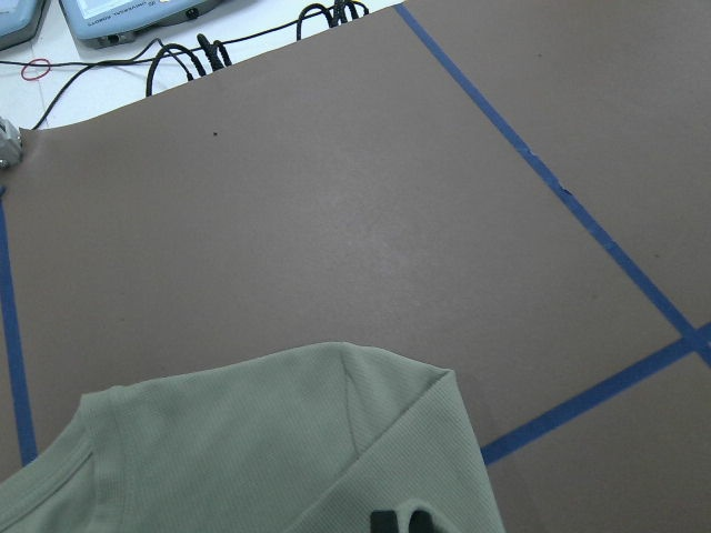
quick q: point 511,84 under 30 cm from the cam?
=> no
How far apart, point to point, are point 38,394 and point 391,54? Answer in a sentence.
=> They're about 39.3 cm apart.
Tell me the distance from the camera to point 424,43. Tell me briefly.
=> Maybe 47.9 cm.
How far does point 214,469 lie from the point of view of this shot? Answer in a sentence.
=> It's about 29.6 cm away.
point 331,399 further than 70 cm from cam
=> no
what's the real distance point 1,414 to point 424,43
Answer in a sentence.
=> It comes to 44.5 cm.
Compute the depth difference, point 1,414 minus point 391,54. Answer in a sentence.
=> I'd say -14.9 cm.
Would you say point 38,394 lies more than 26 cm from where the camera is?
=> yes
